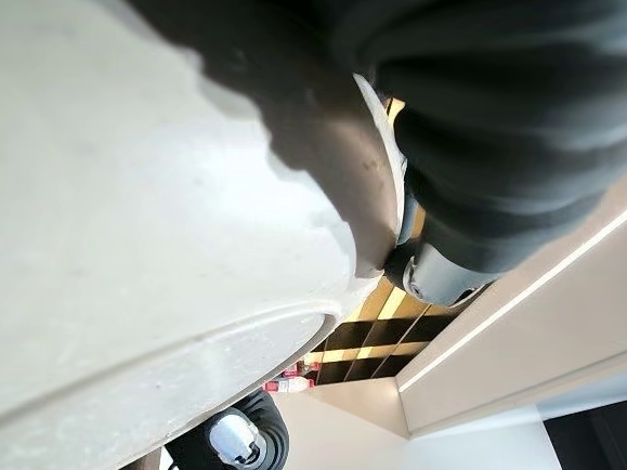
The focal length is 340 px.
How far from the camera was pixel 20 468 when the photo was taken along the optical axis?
0.251ft

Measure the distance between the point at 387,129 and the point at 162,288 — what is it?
0.209 feet

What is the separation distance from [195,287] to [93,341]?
0.020 meters

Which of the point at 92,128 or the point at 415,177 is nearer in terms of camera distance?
the point at 92,128

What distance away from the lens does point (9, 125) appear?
45 mm

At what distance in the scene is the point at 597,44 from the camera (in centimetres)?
4.0

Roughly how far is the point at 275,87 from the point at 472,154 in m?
0.036

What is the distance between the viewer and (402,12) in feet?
0.166

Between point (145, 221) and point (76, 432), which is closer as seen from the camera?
point (145, 221)

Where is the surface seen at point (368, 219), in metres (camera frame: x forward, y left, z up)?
(0.092, -0.015, 0.004)

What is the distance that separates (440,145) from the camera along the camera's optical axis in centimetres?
6.2

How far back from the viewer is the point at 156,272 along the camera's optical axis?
0.210 ft

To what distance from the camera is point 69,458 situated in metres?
0.089

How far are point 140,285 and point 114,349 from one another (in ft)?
0.052

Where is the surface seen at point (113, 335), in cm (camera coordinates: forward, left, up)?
(6.6, 3.8, -1.9)

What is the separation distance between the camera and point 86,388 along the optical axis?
2.75 inches
